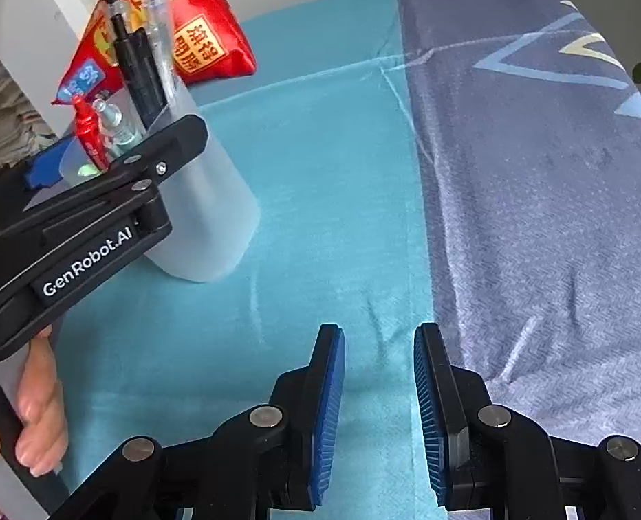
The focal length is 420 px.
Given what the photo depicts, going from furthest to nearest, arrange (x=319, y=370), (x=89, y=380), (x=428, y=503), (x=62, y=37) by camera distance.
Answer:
(x=62, y=37)
(x=89, y=380)
(x=428, y=503)
(x=319, y=370)

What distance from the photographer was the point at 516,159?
202mm

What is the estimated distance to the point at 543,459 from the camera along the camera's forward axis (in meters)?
0.06

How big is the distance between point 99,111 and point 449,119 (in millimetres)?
192

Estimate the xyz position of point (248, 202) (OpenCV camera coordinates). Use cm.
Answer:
(-4.0, -3.1, 23.1)

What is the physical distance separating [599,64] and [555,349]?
0.670 ft

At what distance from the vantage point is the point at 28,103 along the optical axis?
32.54 inches

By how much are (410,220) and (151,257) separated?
0.473 feet

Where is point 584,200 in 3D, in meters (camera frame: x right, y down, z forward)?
(0.128, -0.027, 0.175)

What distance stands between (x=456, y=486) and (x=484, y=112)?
22.0 cm

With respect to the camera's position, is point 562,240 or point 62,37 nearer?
point 562,240

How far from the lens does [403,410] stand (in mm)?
156

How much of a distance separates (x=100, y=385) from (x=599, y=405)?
9.76 inches

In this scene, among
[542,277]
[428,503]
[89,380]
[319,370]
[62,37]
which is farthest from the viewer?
[62,37]

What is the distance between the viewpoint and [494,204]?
19.3cm

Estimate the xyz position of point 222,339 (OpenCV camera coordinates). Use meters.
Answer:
(-0.049, 0.040, 0.206)

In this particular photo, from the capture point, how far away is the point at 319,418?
0.08 metres

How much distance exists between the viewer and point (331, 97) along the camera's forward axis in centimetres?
28.5

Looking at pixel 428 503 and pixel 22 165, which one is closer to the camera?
pixel 428 503

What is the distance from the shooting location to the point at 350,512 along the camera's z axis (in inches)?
5.57

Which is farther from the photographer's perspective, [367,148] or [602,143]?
[367,148]

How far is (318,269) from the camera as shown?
209 millimetres

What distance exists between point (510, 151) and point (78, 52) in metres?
0.38
